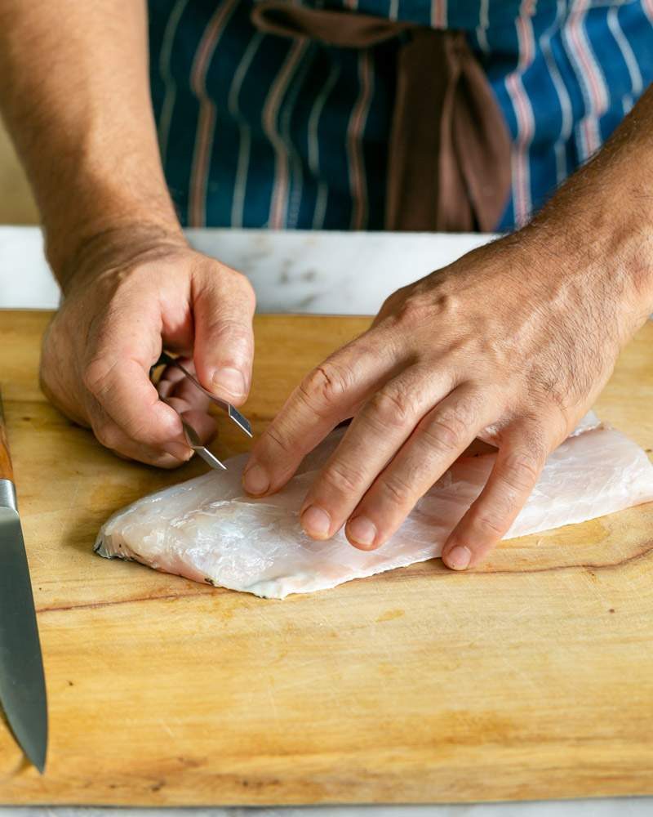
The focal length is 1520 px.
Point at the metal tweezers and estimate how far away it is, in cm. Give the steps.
Pixel: (213, 399)
Edge pixels: (165, 351), (226, 469)
Apparent span = sqrt((226 - 165)**2 + (469 - 351)**2) = 133 px
True span ~ 5.3 cm
Distance = focal length * true span / apparent span = 1520 * 5.3 / 133 = 60.6 cm
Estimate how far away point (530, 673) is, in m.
0.550
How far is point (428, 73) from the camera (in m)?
0.814
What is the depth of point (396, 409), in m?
0.585
